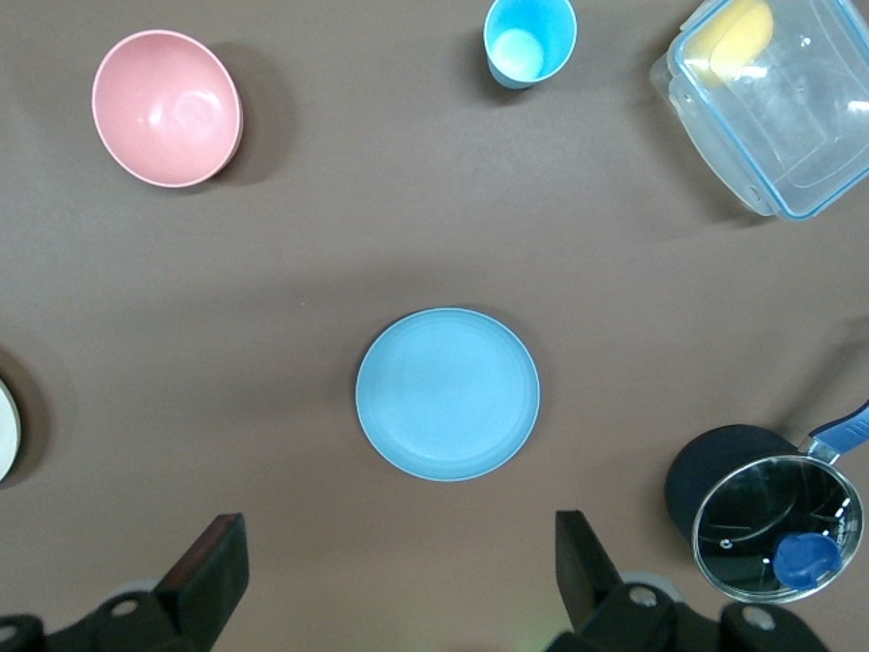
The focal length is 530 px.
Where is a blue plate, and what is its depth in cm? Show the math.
Pixel: (448, 383)
Edge pixels: (356, 394), (539, 394)
Size in the image = 539 − 356 = 183 px
True size ≈ 20.2 cm
Distance from the camera = focal length × true size ÷ size in the image = 530 × 20.2 ÷ 183 = 58.5 cm
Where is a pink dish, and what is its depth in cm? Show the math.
Pixel: (167, 105)
Edge pixels: (102, 140), (230, 76)
Size in the image = √((230 − 102)² + (140 − 76)²) = 143 px
True size ≈ 13.7 cm
Distance from the camera = focal length × true size ÷ size in the image = 530 × 13.7 ÷ 143 = 50.8 cm
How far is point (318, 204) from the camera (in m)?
0.547
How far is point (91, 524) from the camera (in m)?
0.641
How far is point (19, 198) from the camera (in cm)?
55.1
